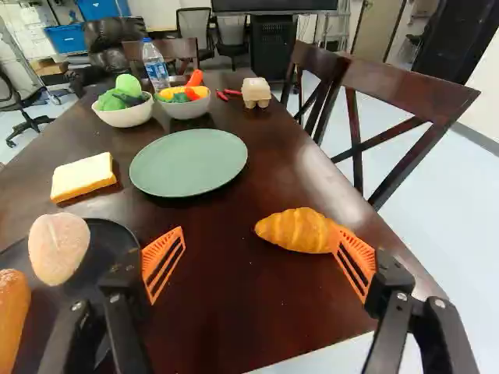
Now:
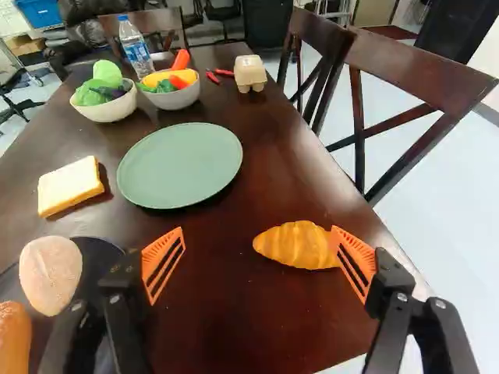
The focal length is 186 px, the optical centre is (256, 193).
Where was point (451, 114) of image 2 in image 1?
[440, 124]
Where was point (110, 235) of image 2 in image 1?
[120, 218]
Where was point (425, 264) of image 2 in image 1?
hidden
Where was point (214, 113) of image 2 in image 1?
[222, 123]
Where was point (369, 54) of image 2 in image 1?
[364, 77]
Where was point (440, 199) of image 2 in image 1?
[440, 220]
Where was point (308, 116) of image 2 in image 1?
[309, 130]
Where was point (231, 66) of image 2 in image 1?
[238, 87]
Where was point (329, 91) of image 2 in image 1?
[327, 109]
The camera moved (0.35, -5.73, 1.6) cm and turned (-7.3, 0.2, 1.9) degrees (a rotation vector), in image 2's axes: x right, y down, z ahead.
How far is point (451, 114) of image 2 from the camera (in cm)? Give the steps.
Same point in image 1: (440, 124)
Lens distortion: too large to triangulate
Estimated depth ≈ 37.0 cm
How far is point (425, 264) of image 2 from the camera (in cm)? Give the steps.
Same point in image 1: hidden, so can't triangulate
Estimated depth ≈ 96.9 cm
